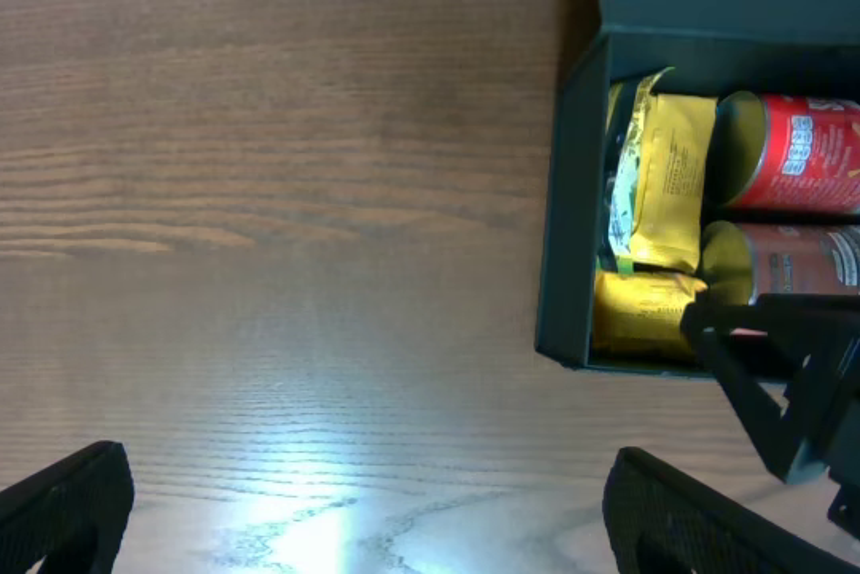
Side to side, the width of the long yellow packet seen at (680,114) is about 3.8 centimetres.
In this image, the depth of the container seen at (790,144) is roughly 27.6 centimetres.
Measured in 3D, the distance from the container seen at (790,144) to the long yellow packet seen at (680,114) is 6.0 centimetres.
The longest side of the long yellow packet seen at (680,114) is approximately 10.5 centimetres.
